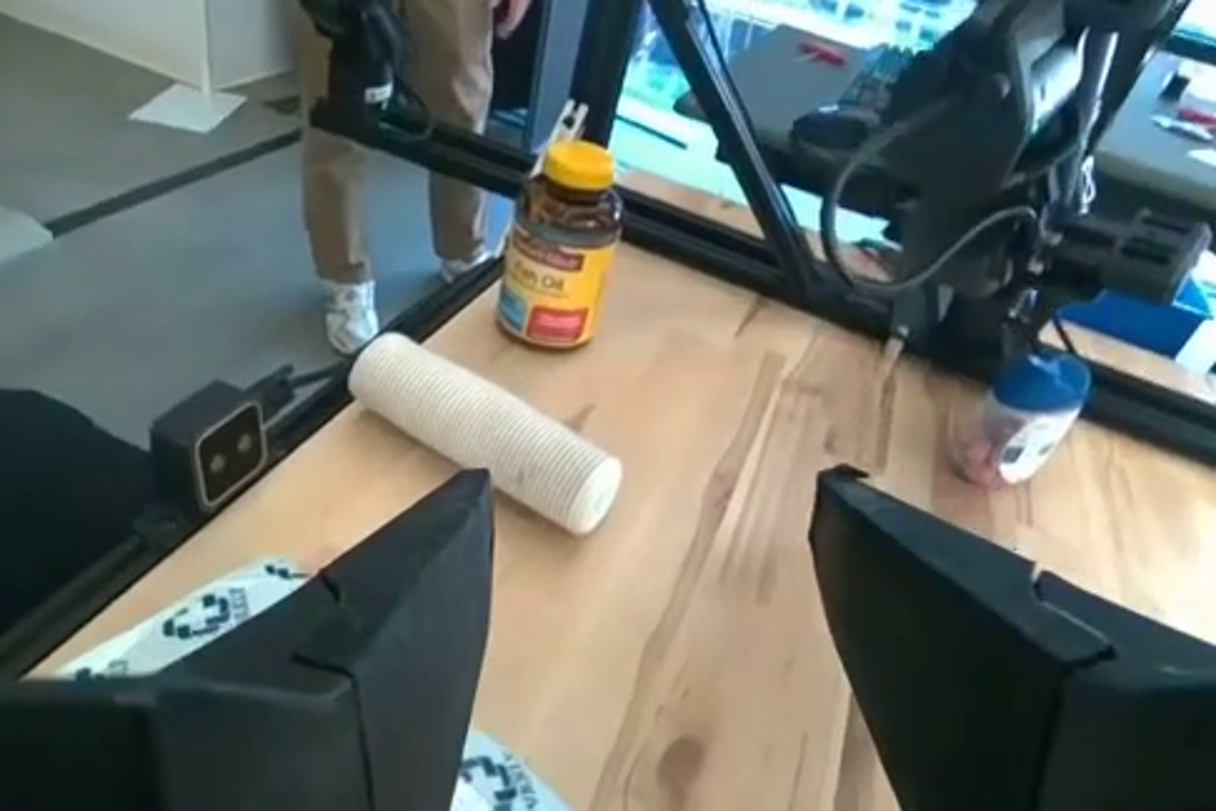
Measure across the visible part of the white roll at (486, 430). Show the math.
Real size ≈ 16.4 cm
Edges: (362, 355), (608, 504)
Size in the image = √((608 − 362)² + (504 − 355)²) = 288 px
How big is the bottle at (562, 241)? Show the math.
Real size ≈ 13.7 cm
Edges: (537, 343), (587, 144)
Size in the image = √((587 − 537)² + (343 − 144)²) = 205 px
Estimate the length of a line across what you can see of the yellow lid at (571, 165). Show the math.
Real size ≈ 4.4 cm
Edges: (546, 165), (614, 165)
Size in the image = 614 − 546 = 68 px
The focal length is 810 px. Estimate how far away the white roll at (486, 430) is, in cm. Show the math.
Depth = focal length × real size / size in the image = 810 × 16.4 / 288 = 46.1 cm
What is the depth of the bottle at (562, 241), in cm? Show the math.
Depth = focal length × real size / size in the image = 810 × 13.7 / 205 = 54.1 cm
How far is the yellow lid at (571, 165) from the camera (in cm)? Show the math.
Depth = focal length × real size / size in the image = 810 × 4.4 / 68 = 52.4 cm
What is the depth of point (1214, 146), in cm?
91.8
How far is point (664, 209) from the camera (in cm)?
77.6
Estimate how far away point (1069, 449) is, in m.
0.609
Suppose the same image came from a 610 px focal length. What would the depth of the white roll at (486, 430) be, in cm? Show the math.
Depth = focal length × real size / size in the image = 610 × 16.4 / 288 = 34.7 cm
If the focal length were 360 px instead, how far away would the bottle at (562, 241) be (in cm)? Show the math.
Depth = focal length × real size / size in the image = 360 × 13.7 / 205 = 24.1 cm
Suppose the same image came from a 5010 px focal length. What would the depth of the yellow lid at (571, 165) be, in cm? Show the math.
Depth = focal length × real size / size in the image = 5010 × 4.4 / 68 = 324.2 cm
